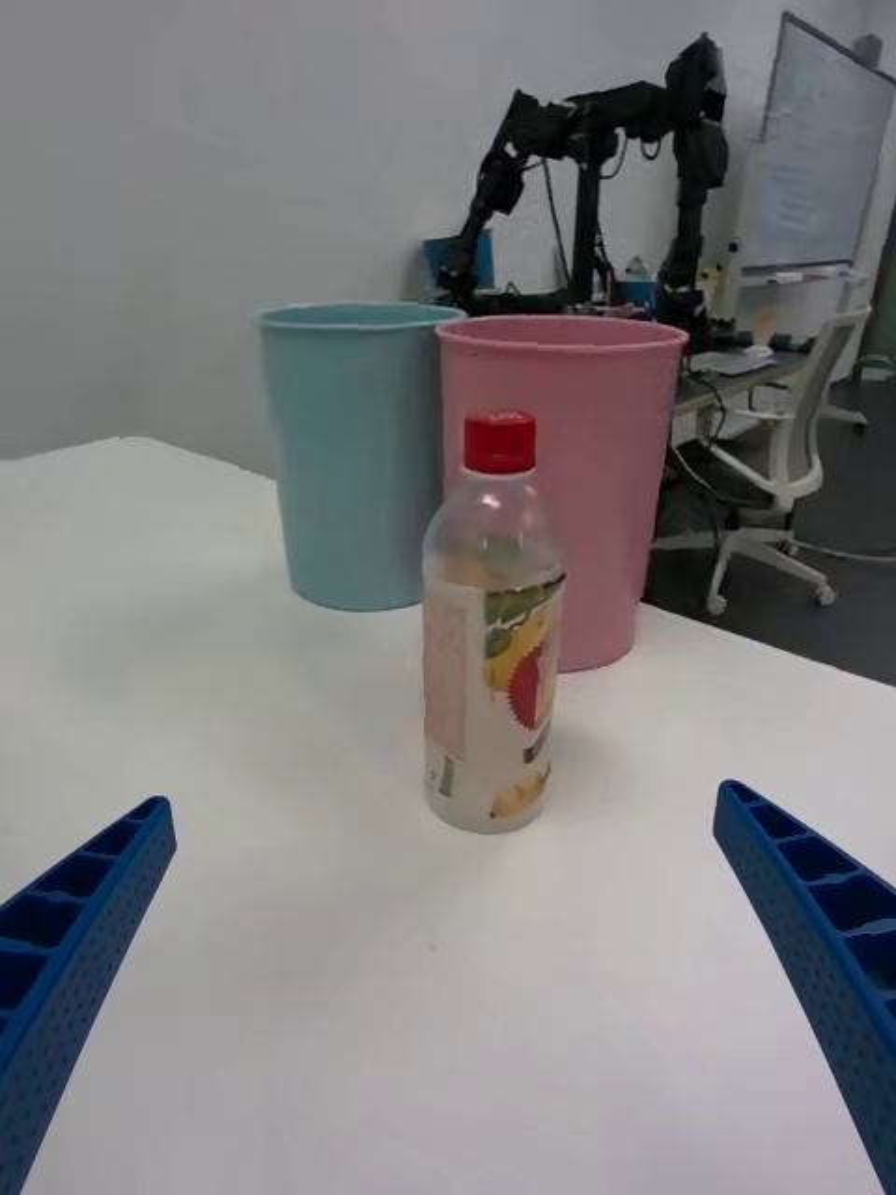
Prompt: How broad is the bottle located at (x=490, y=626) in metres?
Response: 0.065 meters

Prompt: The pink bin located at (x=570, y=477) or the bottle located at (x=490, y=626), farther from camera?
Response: The pink bin

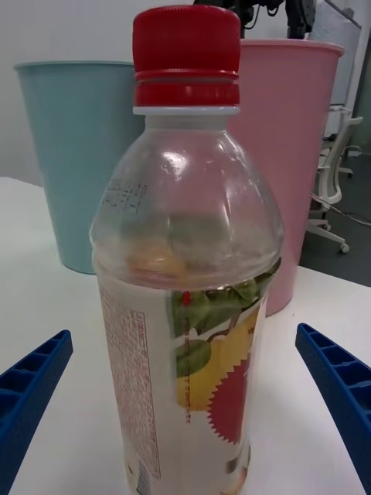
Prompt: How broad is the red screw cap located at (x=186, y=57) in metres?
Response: 0.029 meters

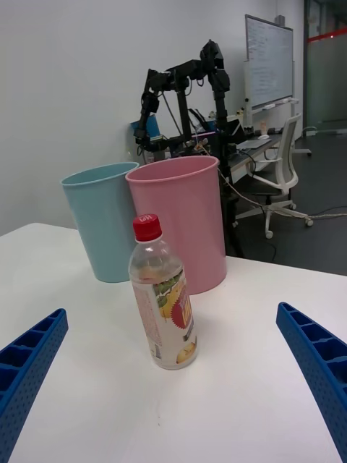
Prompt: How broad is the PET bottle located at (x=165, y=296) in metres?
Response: 0.064 meters

